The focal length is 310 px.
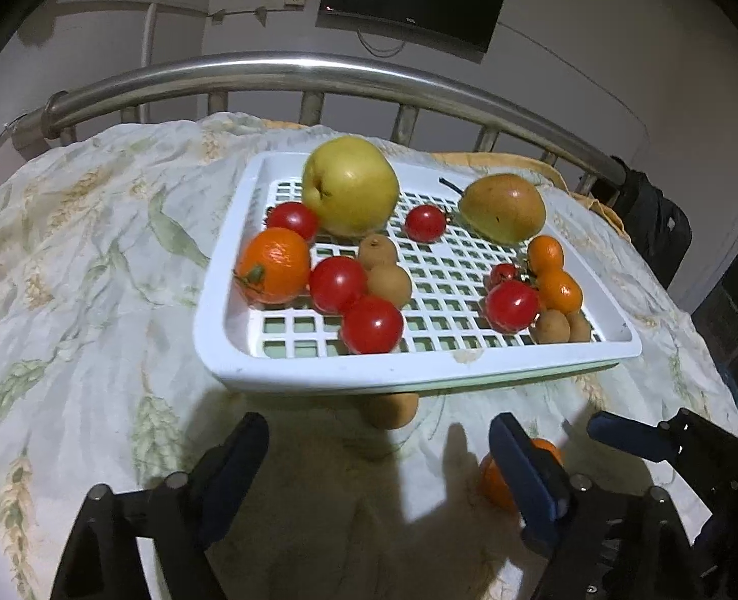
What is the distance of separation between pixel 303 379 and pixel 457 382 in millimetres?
66

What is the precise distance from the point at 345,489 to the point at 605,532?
0.098 meters

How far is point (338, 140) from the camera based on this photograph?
0.191m

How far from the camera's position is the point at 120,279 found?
0.508 feet

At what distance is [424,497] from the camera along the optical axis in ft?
0.371

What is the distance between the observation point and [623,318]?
208 millimetres

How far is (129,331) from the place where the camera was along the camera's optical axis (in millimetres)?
133

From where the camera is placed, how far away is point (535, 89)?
119.5 centimetres

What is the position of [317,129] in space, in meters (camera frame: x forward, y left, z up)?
(0.352, 0.066, 0.218)

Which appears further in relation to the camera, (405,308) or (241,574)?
(405,308)

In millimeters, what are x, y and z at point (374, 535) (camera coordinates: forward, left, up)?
(97, -1, -92)

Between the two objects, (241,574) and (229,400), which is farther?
(229,400)

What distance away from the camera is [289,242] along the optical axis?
0.148m

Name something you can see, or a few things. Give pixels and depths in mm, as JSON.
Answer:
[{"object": "small brown fruit", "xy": [393, 410], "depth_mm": 126}, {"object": "pear", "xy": [502, 209], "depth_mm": 244}, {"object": "apple", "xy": [349, 186], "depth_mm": 181}]

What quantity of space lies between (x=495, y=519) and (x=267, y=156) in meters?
0.321

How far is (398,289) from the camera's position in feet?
0.549

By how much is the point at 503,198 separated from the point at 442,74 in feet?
4.481
